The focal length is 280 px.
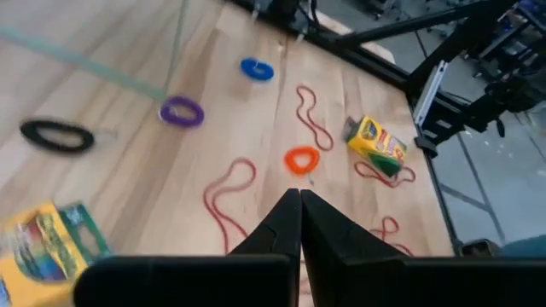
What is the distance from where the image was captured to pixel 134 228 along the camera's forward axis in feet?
0.846

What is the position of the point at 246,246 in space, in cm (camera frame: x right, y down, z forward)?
(-0.7, 2.1, 6.4)

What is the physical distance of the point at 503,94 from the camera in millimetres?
693

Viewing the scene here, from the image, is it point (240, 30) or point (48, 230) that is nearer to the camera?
point (48, 230)

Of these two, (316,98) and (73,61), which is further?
(316,98)

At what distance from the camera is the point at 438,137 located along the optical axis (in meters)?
0.768

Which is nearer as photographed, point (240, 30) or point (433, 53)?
point (240, 30)

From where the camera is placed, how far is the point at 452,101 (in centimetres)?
75.3

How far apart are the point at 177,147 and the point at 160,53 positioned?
16.5 centimetres

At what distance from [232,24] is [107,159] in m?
0.361

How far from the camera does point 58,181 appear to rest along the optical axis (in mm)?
252

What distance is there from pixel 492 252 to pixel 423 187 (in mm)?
141

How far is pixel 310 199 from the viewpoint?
95 millimetres

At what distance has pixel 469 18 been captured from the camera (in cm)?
54.9

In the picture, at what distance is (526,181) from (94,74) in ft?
12.222

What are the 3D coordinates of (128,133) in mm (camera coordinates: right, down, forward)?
(-165, -25, 308)

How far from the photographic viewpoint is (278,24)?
581 millimetres
